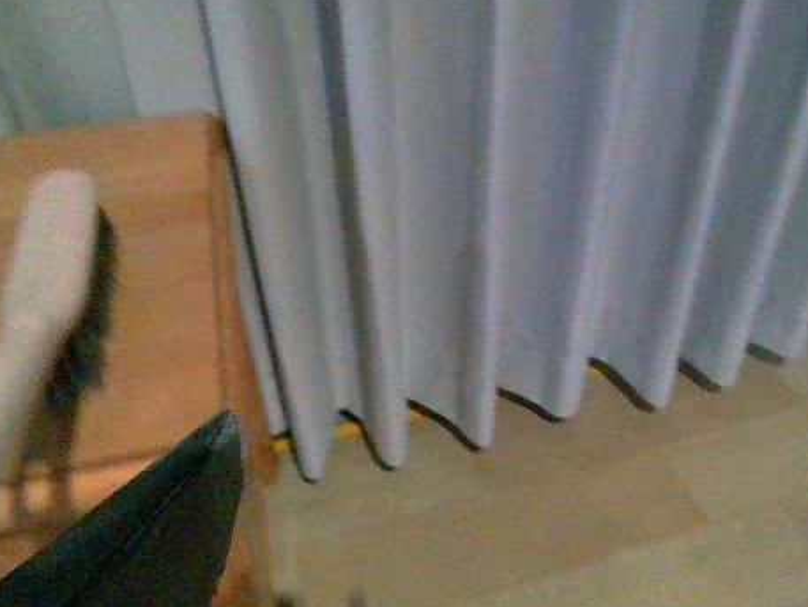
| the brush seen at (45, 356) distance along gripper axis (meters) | 0.151 |
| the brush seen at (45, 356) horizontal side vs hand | left |
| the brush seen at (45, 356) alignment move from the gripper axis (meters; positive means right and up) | [-0.178, -0.097] |
